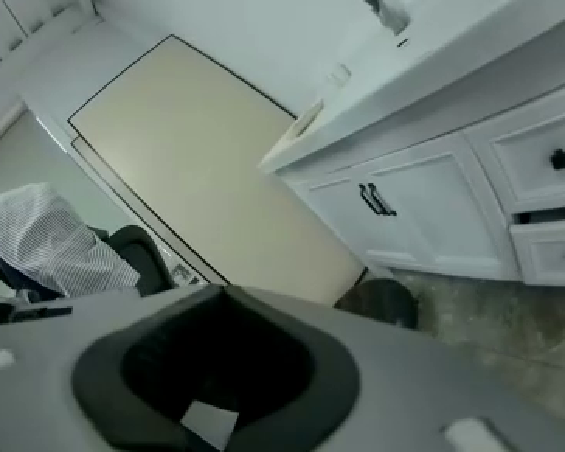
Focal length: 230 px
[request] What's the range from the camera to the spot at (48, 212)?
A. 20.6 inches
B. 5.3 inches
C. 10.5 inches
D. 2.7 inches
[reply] C. 10.5 inches
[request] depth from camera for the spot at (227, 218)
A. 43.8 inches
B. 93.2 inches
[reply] A. 43.8 inches
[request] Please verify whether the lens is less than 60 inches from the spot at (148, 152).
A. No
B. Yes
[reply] B. Yes
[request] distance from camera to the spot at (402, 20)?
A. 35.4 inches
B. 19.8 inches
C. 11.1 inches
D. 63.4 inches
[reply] B. 19.8 inches
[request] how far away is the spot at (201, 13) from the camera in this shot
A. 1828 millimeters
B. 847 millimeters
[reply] B. 847 millimeters
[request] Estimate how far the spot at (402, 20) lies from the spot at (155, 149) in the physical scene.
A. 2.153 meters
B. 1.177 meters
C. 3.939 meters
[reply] B. 1.177 meters
